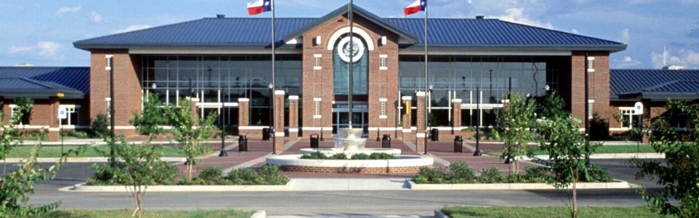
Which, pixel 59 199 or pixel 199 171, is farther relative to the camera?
pixel 199 171

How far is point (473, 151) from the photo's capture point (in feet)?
149

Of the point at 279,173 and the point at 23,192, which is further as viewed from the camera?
the point at 279,173

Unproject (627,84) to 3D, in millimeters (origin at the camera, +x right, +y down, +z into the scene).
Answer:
(21987, -1952, 67323)

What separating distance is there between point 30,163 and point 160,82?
183ft

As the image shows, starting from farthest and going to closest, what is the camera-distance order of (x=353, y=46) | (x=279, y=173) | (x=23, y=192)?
(x=353, y=46), (x=279, y=173), (x=23, y=192)

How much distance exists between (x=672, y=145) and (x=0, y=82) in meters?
58.0

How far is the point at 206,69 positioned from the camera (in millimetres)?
63962

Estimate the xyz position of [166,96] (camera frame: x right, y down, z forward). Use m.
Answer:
(-13.49, -0.96, 63.71)

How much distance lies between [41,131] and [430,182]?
14553 millimetres

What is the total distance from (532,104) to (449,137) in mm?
37917

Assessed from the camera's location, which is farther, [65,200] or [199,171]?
[199,171]

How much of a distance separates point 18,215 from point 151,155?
705 centimetres

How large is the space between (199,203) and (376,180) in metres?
7.56

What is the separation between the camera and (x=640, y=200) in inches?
791

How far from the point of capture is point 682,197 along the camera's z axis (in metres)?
9.36

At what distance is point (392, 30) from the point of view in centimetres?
5778

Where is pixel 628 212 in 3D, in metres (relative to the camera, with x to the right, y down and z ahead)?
(5.46, 2.02, 16.67)

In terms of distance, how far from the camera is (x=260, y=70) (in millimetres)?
63375

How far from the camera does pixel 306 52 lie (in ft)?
192

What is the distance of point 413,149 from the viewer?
4794 cm

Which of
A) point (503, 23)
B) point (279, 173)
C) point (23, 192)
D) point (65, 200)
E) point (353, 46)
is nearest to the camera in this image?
point (23, 192)

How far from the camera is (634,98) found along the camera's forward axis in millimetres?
61680
